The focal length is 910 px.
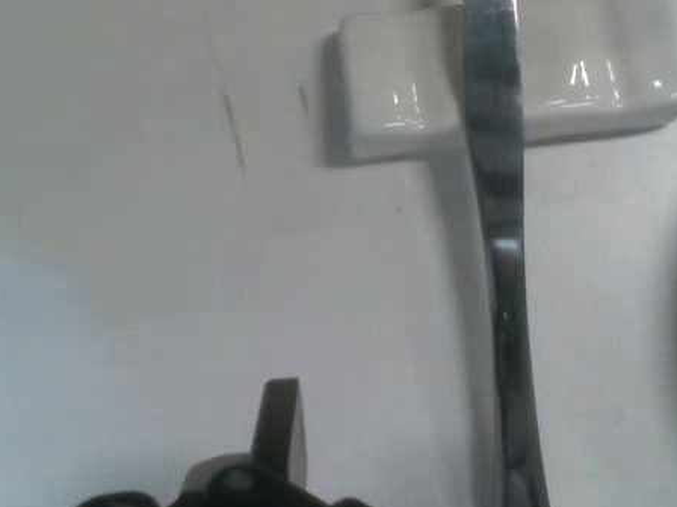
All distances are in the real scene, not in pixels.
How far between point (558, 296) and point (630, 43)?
80mm

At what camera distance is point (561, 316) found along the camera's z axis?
28.3cm

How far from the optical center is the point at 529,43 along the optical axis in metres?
0.274

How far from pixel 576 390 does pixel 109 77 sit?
0.174 meters

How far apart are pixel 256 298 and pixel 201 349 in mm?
23

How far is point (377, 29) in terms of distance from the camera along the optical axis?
0.276 metres

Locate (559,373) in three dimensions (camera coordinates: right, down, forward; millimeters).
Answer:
(67, 37, 281)

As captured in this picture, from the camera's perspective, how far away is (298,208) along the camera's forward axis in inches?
11.20

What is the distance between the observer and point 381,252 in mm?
284

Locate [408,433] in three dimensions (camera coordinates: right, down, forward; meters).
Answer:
(0.021, 0.054, 0.276)

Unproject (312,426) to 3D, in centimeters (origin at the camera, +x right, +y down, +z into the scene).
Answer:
(-0.8, 5.2, 27.5)

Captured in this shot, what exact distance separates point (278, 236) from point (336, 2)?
0.260 feet

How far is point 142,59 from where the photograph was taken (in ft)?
0.950

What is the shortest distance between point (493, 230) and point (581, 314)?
0.039 m

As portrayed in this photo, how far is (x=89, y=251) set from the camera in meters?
0.280

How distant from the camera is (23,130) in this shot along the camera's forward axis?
0.285m

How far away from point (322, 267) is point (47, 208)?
86 millimetres

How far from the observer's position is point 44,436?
27.2 centimetres
